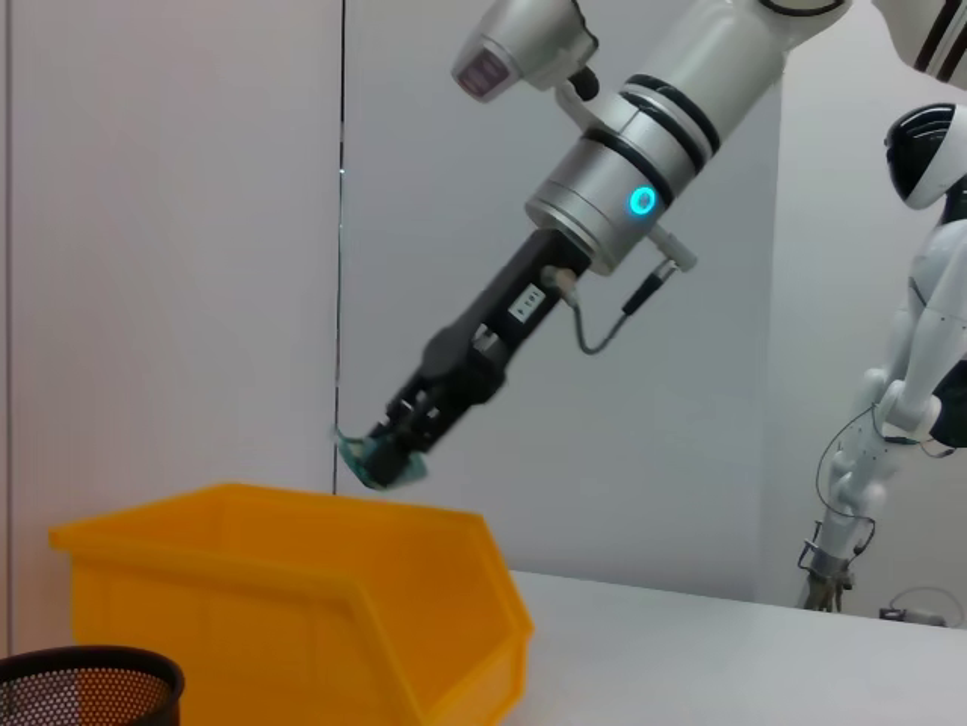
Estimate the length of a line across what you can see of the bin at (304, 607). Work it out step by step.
Physical span ≈ 23.8 cm
Edge pixels: (70, 604), (523, 604)
Span in pixels = 523 − 70 = 453 px
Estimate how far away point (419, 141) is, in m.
0.880
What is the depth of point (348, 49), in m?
0.894
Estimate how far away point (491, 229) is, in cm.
86.5
